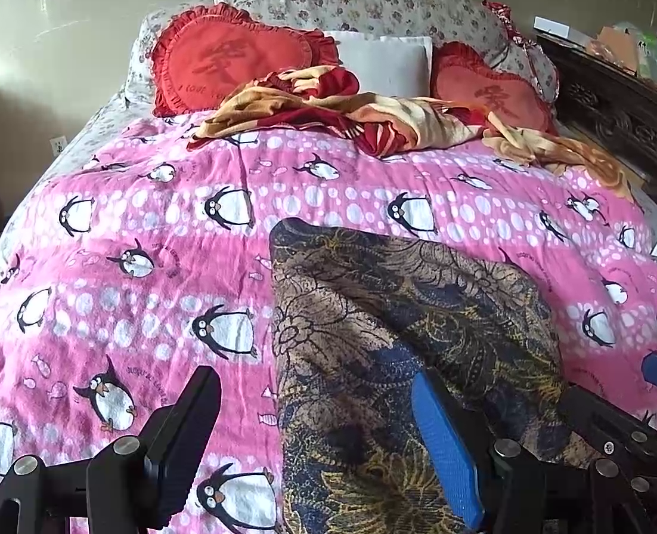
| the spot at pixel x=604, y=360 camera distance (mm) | 287 |
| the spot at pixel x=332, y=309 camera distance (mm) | 253 |
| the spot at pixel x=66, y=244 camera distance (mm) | 337 |
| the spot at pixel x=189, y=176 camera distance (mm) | 390 |
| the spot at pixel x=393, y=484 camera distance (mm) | 179 |
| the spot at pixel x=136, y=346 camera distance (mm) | 258 |
